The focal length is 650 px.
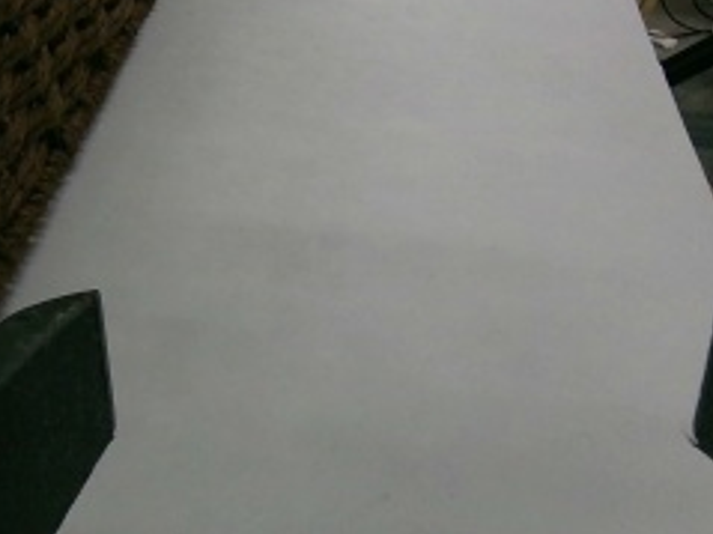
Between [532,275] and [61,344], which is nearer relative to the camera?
[61,344]

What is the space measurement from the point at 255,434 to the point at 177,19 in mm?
201

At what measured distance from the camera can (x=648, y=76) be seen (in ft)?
0.92

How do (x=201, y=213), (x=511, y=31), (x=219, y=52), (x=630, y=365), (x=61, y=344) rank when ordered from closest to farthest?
(x=61, y=344) < (x=630, y=365) < (x=201, y=213) < (x=219, y=52) < (x=511, y=31)

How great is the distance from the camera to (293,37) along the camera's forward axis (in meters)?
0.28

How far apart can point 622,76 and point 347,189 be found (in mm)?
143

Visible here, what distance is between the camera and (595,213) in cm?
22.2

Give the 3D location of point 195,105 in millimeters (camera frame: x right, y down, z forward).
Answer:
(-61, -61, 244)

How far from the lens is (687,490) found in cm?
15.9

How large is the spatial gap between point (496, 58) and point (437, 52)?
0.085ft

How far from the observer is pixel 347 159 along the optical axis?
0.23 metres

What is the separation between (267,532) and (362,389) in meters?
0.04

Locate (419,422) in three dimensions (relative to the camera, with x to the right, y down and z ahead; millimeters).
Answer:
(16, 40, 165)

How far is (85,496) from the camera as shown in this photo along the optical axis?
14.6cm

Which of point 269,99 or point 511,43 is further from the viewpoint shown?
point 511,43

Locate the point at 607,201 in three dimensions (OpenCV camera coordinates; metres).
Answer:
(0.087, -0.023, 0.226)

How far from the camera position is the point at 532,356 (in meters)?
0.18

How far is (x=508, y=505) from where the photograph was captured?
0.15 meters

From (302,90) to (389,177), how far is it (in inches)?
2.28

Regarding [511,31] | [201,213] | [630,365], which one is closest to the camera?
[630,365]

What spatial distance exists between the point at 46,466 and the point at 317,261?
132 millimetres

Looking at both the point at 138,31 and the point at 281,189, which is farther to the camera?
the point at 138,31

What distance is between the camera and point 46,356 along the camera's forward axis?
0.07 m
